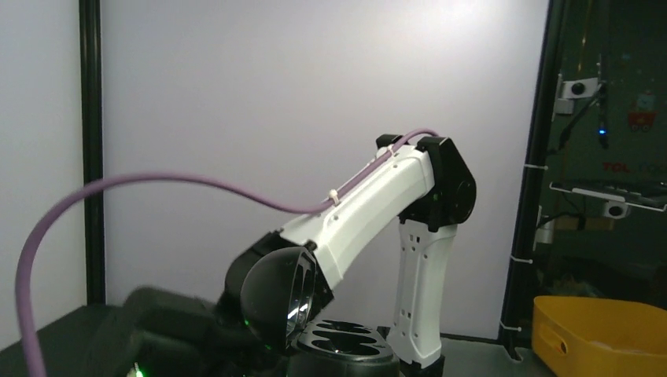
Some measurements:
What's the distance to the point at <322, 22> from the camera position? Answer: About 750 millimetres.
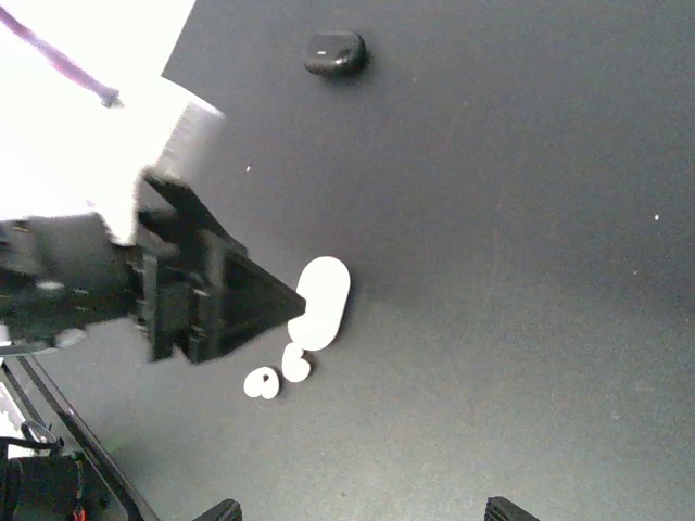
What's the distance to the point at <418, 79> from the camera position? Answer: About 363 millimetres.
